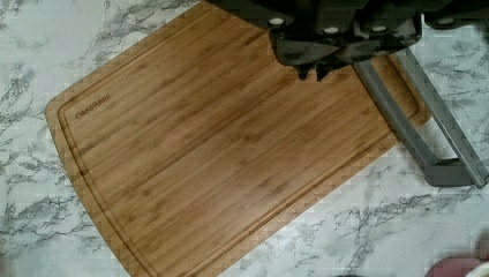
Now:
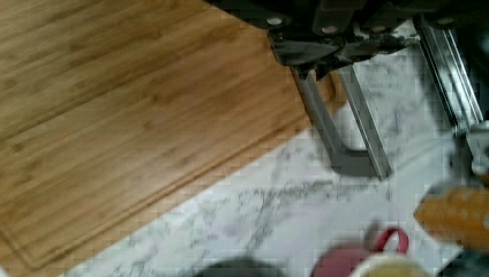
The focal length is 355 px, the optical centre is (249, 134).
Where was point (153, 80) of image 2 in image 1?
[244, 122]
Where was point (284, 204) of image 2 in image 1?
[382, 222]
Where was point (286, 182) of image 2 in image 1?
[381, 201]
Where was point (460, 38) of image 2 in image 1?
out of view
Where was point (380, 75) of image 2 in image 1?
[465, 82]
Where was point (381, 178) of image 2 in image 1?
[480, 186]
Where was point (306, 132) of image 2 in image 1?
[394, 150]
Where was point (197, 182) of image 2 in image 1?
[291, 210]
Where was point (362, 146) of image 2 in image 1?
[457, 154]
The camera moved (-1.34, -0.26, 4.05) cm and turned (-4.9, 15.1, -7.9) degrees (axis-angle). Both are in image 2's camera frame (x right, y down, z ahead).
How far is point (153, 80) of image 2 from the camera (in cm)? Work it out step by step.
Match in image 1: (244, 122)
Lens distortion: small
With the camera's turn undone = (244, 122) rotated by (4.9, -15.1, 7.9) degrees = (152, 83)
Shift in y = 83 − 80 = 3 px, too small to triangulate
Estimated depth ≈ 38.2 cm
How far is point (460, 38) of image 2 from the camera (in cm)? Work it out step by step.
Match in image 1: out of view, so can't triangulate
Estimated depth ≈ 44.3 cm
